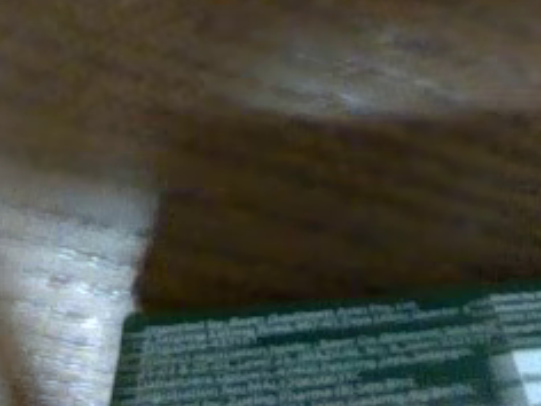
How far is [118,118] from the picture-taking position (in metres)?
0.068

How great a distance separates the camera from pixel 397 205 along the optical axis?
74 millimetres

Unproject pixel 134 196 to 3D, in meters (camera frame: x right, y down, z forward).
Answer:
(-0.013, -0.001, 0.073)

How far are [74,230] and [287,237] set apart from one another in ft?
0.068

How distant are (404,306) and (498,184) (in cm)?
1.6

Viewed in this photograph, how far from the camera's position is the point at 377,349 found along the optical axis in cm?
7.2

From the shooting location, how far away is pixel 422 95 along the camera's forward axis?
0.218 ft

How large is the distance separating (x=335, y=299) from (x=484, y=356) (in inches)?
0.71

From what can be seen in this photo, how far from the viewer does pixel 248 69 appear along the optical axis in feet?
0.214

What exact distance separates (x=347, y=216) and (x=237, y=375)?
0.019 metres

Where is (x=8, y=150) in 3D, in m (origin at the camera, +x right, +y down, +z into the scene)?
(-0.023, -0.005, 0.070)

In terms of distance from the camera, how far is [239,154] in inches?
2.76

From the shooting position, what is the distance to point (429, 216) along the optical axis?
74 millimetres

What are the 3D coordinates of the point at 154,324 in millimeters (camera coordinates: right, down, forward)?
(-12, 13, 78)

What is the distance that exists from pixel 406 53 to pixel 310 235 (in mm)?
21

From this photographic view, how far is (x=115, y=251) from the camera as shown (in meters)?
0.077

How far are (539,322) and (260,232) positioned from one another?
0.030 metres

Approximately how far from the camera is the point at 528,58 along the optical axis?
6.4cm
